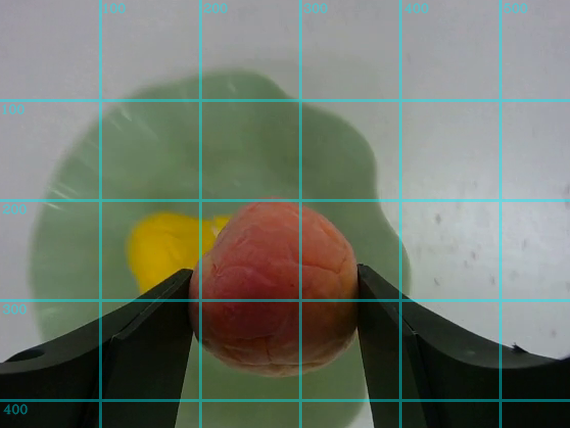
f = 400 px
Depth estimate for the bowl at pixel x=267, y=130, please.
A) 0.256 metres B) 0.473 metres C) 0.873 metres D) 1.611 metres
A
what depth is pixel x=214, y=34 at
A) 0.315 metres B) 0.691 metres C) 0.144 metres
A
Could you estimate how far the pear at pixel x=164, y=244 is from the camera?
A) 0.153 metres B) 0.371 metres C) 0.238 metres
C
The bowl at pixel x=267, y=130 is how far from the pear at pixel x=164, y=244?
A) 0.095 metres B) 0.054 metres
A
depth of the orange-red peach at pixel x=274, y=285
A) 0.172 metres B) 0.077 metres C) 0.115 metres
C
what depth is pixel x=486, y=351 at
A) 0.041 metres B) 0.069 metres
B
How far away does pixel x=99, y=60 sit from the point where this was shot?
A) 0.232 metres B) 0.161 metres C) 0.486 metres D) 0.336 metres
D
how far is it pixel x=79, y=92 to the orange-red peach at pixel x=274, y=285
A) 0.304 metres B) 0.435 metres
A
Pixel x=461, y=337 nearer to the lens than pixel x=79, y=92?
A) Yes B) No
A
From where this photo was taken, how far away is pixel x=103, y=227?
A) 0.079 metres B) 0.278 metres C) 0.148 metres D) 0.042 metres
B
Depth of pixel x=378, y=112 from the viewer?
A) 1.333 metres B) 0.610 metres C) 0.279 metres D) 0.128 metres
C
